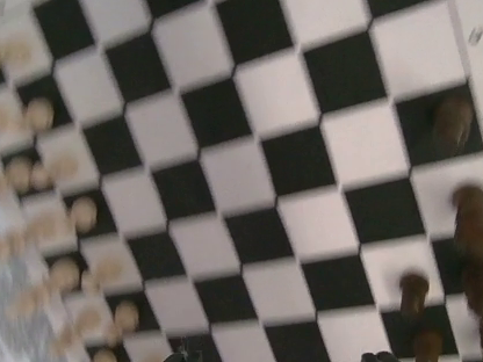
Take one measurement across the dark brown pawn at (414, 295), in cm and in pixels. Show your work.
Actual size ≈ 2.4 cm
Edges: (414, 272), (414, 317)
Size in pixels = 317 - 272 = 45 px
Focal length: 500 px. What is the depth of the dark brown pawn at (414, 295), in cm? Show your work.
Distance from the camera = focal length × actual size / size in pixels = 500 × 2.4 / 45 = 26.7 cm
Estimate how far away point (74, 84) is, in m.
0.300
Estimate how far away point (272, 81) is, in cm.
26.1
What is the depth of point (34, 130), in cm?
32.2
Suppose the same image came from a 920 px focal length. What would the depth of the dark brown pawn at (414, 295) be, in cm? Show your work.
Distance from the camera = focal length × actual size / size in pixels = 920 × 2.4 / 45 = 49.1 cm
